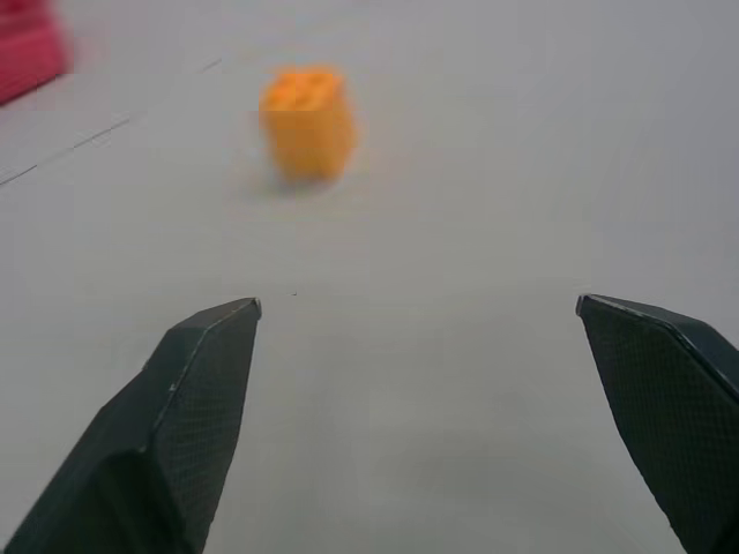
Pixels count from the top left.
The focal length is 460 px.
**Question:** Width across the orange-yellow cube, please. No need to be exact. Reply in plain English.
**Answer:** Just about 4 cm.

**Question:** depth of the orange-yellow cube
No need to be exact. Reply in plain English.
**Answer:** 18 cm or so.

